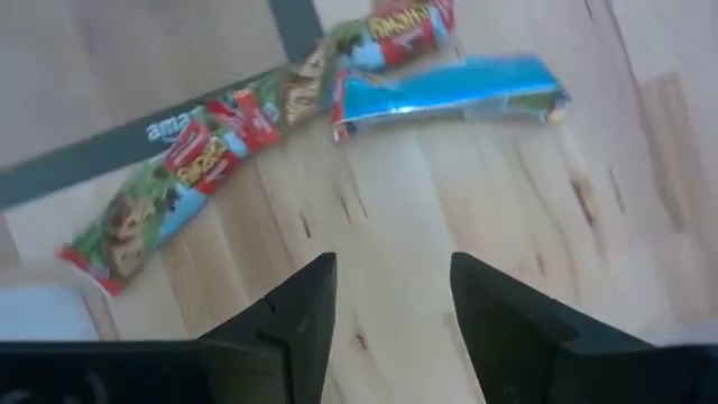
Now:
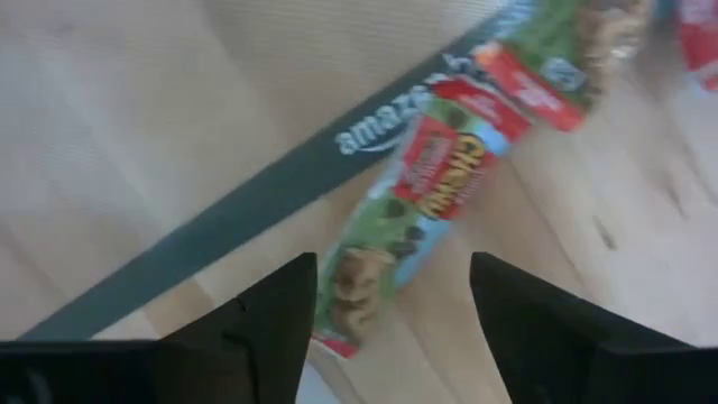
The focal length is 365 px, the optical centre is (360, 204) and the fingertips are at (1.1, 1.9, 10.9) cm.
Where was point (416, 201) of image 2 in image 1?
[177, 170]
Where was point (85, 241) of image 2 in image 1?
out of view
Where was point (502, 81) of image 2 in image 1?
[247, 111]
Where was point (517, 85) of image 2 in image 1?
[254, 115]
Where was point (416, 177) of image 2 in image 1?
[180, 154]
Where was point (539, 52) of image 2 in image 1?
[263, 97]
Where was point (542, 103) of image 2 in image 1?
[263, 127]
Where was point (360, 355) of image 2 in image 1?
[127, 295]
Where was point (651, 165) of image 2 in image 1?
[333, 184]
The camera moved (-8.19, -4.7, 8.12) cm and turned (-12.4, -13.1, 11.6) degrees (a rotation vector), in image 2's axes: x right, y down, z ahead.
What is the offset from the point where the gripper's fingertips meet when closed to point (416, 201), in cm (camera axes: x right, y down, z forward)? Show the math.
Same point in image 1: (177, 170)
Lens distortion: small
With the camera's turn undone = (177, 170) rotated by (12.4, 13.1, -11.6) degrees = (257, 122)
Parallax in x = 257 − 416 = -159 px
Pixels from centre = 257 − 360 = -103 px
Depth = (focal length × move right − pixels from centre × move ahead) ÷ parallax = (365 × (-8.19) − (-103) × 8.12) ÷ (-159) = (-2989.35 − (-836.36)) ÷ (-159) = -2152.99 ÷ (-159) = 13.5 cm
Right of the camera = (x − centre x) × depth ÷ focal length = (416 − 360) × 13.5 ÷ 365 = 2.1 cm
Down from the camera = (y − centre y) × depth ÷ focal length = (201 − 204) × 13.5 ÷ 365 = -0.1 cm
From the fingertips = (right, down, depth) − fingertips = (2.1, -0.1, 13.5) − (1.1, 1.9, 10.9) = (1.0, -2.0, 2.6) cm
Between the fingers? no
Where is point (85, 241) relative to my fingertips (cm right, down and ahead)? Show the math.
Same point in image 1: out of view, so can't triangulate
Depth by eye ≈ 20.2 cm
Right of the camera ≈ -15.4 cm
Down from the camera ≈ 2.1 cm
From the fingertips = (right, down, depth) − fingertips = (-15.4, 2.1, 20.2) − (1.1, 1.9, 10.9) = (-16.5, 0.2, 9.3) cm
Between the fingers? no
